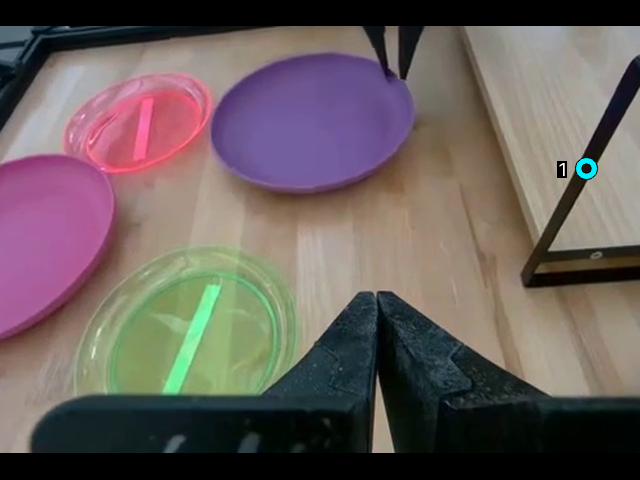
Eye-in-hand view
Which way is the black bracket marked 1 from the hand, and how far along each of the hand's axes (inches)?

4.4 to the right, 0.8 up and 4.3 forward

